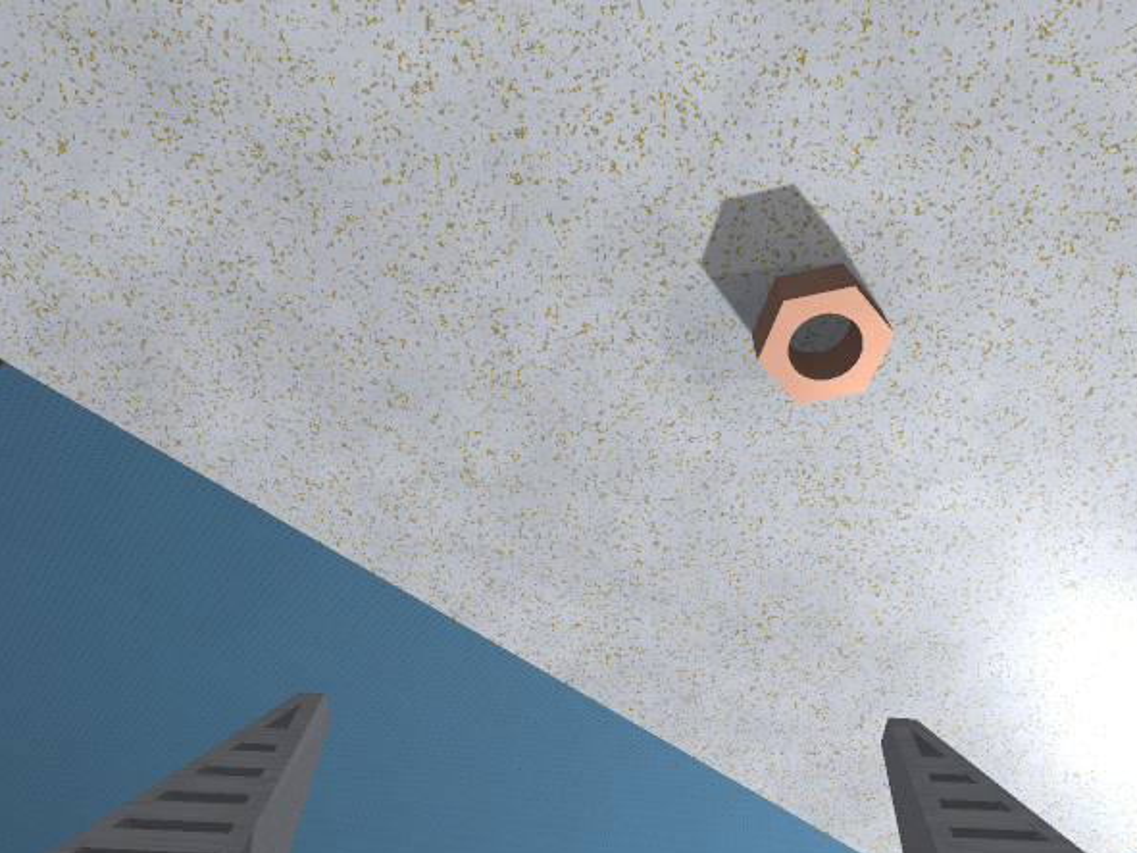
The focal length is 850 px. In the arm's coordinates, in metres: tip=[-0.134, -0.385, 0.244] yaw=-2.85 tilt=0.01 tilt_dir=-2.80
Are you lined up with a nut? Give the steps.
Nut: pixel (835, 361)
Where the gripper would land: (626, 289)
Error right in the picture ≈ 0.072 m
Error up in the picture ≈ -0.020 m
Picture right, in the arm's axes = (cos(yaw), sin(yaw)) = (cos(-2.85), sin(-2.85)) = (-0.958, -0.287)
Picture up, in the arm's axes = (-sin(yaw), cos(yaw)) = (0.287, -0.958)
Move = error right × picture right + error up × picture up = 0.072 × (-0.958, -0.287) + (-0.020) × (0.287, -0.958) = (-0.075, -0.002) m
New position = tip + move = (-0.134, -0.385) + (-0.075, -0.002) = (-0.209, -0.387) m
Length of the move = √((-0.075)² + (-0.002)²) = 0.075 m
Lined up (within 0.02 m)? 0.075 ≥ 0.02, so no
